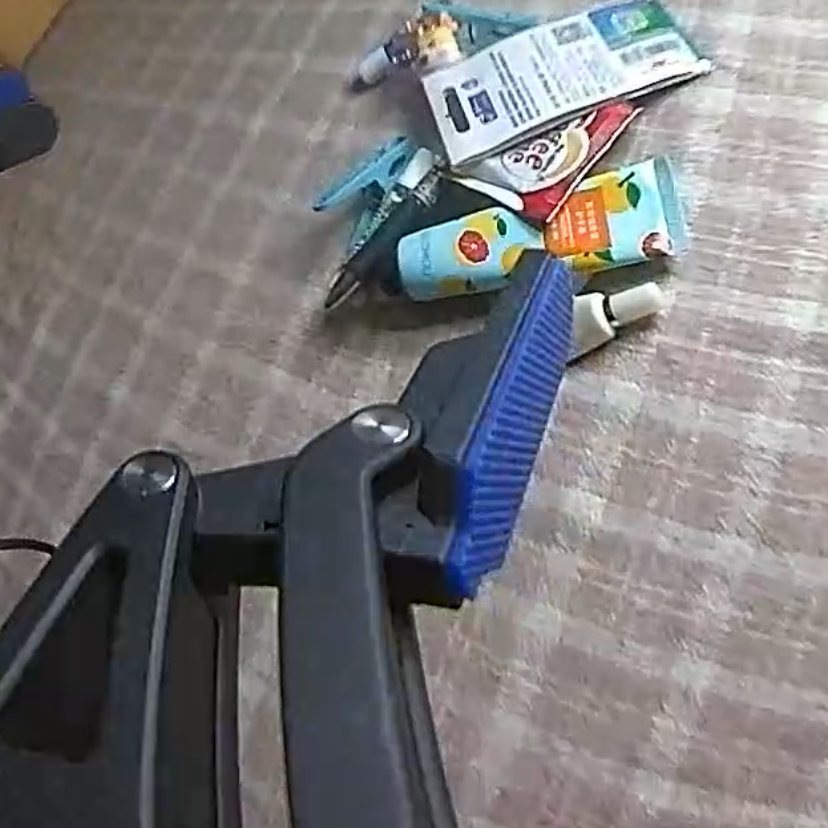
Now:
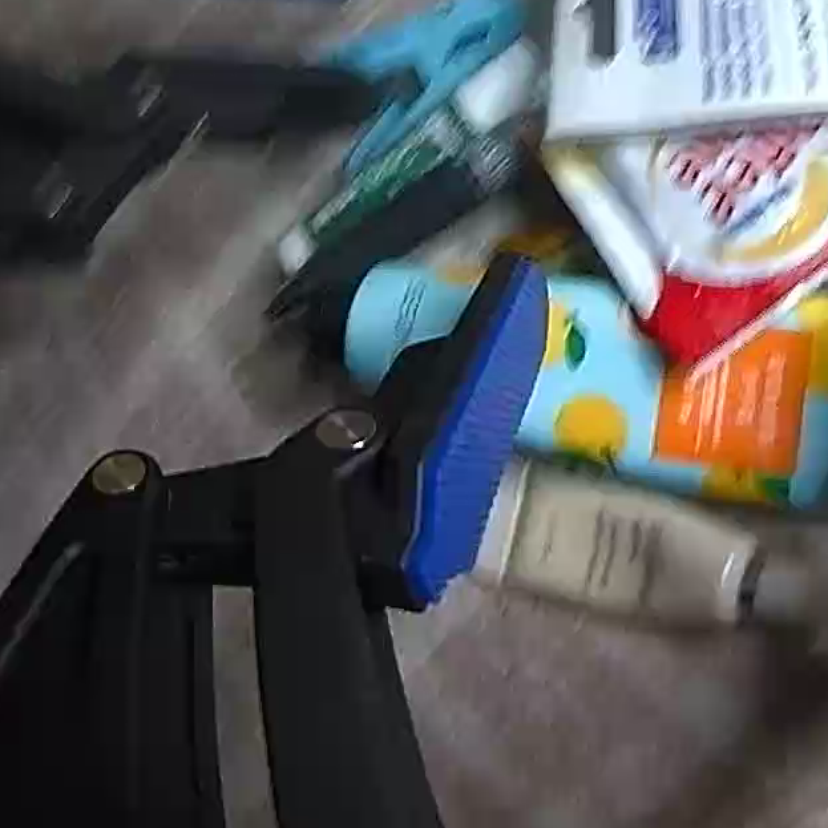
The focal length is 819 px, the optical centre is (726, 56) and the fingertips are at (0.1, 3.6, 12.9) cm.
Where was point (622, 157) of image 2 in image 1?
[487, 163]
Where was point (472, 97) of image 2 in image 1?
[406, 179]
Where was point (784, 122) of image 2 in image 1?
[551, 126]
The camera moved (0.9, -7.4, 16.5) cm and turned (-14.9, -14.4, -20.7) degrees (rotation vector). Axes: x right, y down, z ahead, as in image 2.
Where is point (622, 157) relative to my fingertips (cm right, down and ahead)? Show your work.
Same point in image 1: (487, 163)
Lens distortion: small
Corrected for the turn = (487, 163) rotated by (14.9, 14.4, 20.7) degrees = (711, -100)
Parallax in y = -100 − 157 = -257 px
Pixels from centre = -100 − 56 = -156 px
Depth = (focal length × move down − pixels from centre × move ahead) ÷ parallax = (819 × (-7.4) − (-156) × 16.5) ÷ (-257) = (-6060.6 − (-2574)) ÷ (-257) = -3486.6 ÷ (-257) = 13.6 cm
Right of the camera = (x − centre x) × depth ÷ focal length = (622 − 726) × 13.6 ÷ 819 = -1.7 cm
Down from the camera = (y − centre y) × depth ÷ focal length = (157 − 56) × 13.6 ÷ 819 = 1.7 cm
From the fingertips = (right, down, depth) − fingertips = (-1.7, 1.7, 13.6) − (0.1, 3.6, 12.9) = (-1.8, -1.9, 0.7) cm
Between the fingers? maybe
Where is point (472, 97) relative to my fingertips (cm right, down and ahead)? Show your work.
Same point in image 1: (406, 179)
Lens distortion: large, but it has little effect on this depth
Corrected for the turn = (406, 179) rotated by (14.9, 14.4, 20.7) degrees = (637, -112)
Parallax in y = -112 − 97 = -209 px
Pixels from centre = -112 − 56 = -168 px
Depth = (focal length × move down − pixels from centre × move ahead) ÷ parallax = (819 × (-7.4) − (-168) × 16.5) ÷ (-209) = (-6060.6 − (-2772)) ÷ (-209) = -3288.6 ÷ (-209) = 15.7 cm
Right of the camera = (x − centre x) × depth ÷ focal length = (472 − 726) × 15.7 ÷ 819 = -4.9 cm
Down from the camera = (y − centre y) × depth ÷ focal length = (97 − 56) × 15.7 ÷ 819 = 0.8 cm
From the fingertips = (right, down, depth) − fingertips = (-4.9, 0.8, 15.7) − (0.1, 3.6, 12.9) = (-5.0, -2.8, 2.8) cm
Between the fingers? no
